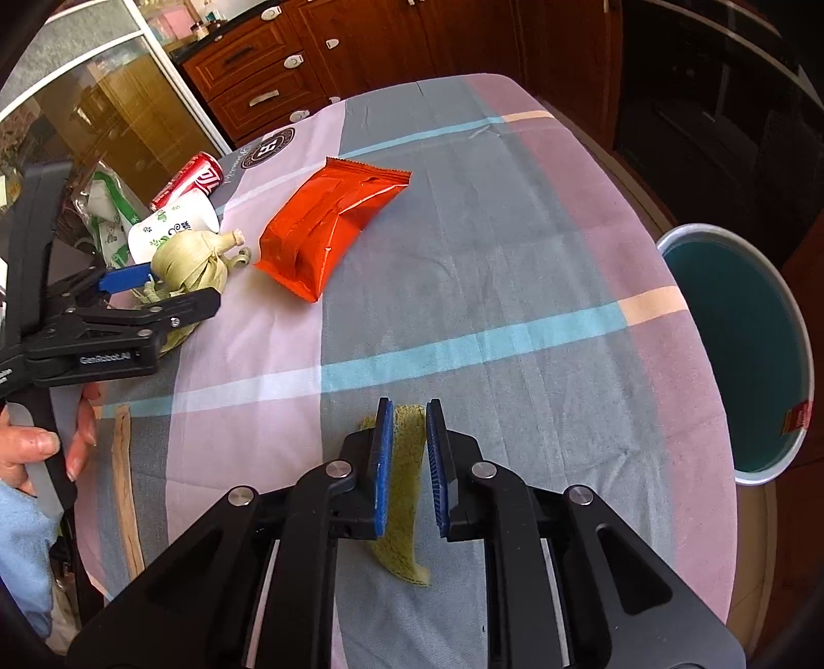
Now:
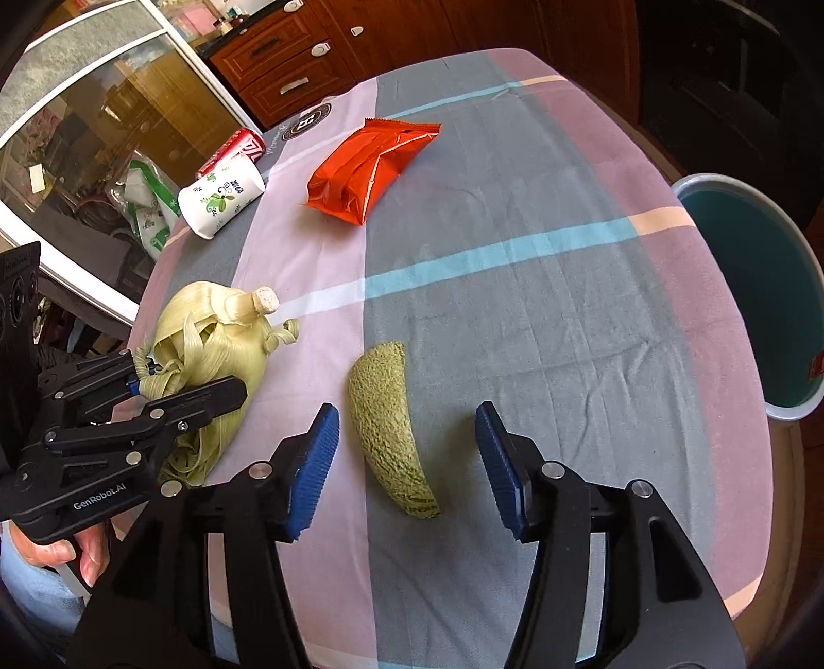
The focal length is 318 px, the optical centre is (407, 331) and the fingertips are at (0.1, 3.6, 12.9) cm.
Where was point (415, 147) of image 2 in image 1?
[380, 201]
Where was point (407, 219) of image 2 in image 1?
[368, 296]
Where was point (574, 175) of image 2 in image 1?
[561, 246]
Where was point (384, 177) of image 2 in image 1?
[343, 237]
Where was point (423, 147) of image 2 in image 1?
[389, 200]
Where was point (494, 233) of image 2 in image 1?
[466, 322]
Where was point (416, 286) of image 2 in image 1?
[377, 384]
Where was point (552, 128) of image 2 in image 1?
[537, 180]
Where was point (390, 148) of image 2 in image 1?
[351, 205]
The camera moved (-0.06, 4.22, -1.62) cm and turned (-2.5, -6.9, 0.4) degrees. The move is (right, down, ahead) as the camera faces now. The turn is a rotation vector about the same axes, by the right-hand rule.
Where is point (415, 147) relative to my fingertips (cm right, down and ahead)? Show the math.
In image 1: (380, 201)
Lens distortion: too large to triangulate
Depth ≈ 19.6 cm
Right of the camera ≈ 0.5 cm
Down from the camera ≈ -13.0 cm
Offset = (right, down, depth) − fingertips = (0.5, -13.0, 19.6) − (0.1, 3.6, 12.9) = (0.4, -16.6, 6.7) cm
If I closed now, would that point be between the fingertips? no
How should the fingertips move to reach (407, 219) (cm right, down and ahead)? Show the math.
In image 1: (368, 296)
Lens distortion: too large to triangulate
Depth ≈ 19.1 cm
Right of the camera ≈ 0.0 cm
Down from the camera ≈ -7.0 cm
Offset = (right, down, depth) − fingertips = (0.0, -7.0, 19.1) − (0.1, 3.6, 12.9) = (-0.1, -10.6, 6.2) cm
If I closed now, would that point be between the fingertips? no
